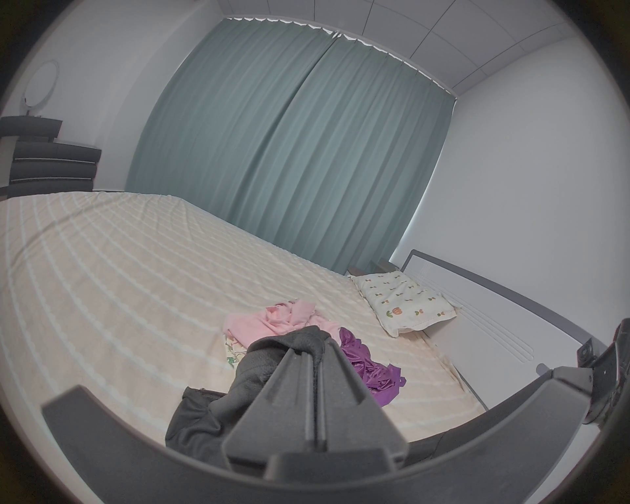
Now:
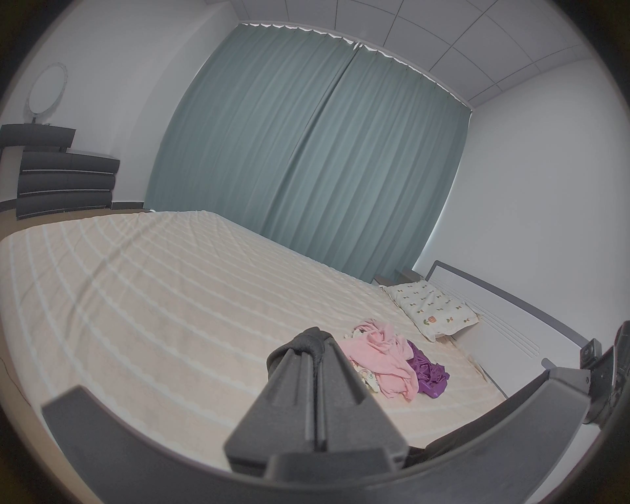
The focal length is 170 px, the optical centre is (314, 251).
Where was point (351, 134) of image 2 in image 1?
[323, 119]
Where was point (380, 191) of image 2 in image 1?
[352, 176]
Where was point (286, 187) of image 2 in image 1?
[255, 173]
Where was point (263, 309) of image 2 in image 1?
[171, 274]
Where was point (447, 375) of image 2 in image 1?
[401, 380]
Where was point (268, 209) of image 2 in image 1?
[236, 195]
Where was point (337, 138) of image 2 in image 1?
[308, 124]
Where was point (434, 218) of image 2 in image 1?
[413, 207]
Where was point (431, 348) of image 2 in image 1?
[391, 345]
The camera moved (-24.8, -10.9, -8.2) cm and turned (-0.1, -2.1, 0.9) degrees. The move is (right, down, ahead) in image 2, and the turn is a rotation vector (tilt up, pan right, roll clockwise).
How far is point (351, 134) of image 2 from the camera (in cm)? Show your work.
In image 1: (323, 119)
Lens distortion: too large to triangulate
Estimated depth ≈ 142.9 cm
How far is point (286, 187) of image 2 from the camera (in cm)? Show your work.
In image 1: (255, 173)
Lens distortion: too large to triangulate
Estimated depth ≈ 155.1 cm
